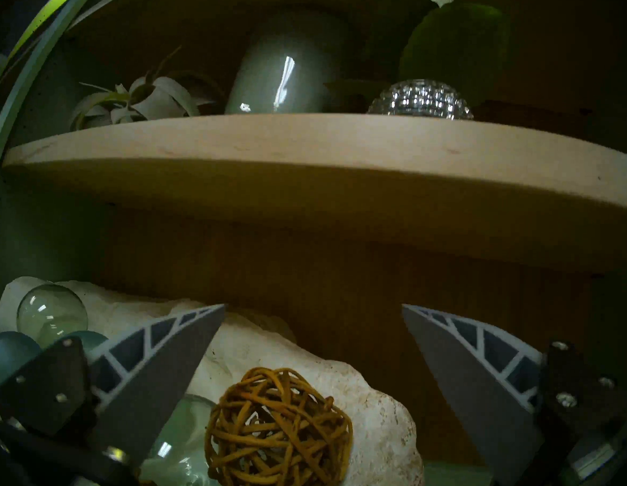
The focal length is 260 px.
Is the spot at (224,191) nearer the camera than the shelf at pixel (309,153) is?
nope
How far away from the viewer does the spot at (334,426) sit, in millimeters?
125
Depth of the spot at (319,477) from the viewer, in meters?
0.113
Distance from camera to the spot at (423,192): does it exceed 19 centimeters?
nope
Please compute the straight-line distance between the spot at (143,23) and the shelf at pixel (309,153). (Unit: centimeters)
41.3
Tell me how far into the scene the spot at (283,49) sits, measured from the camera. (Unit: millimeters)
263
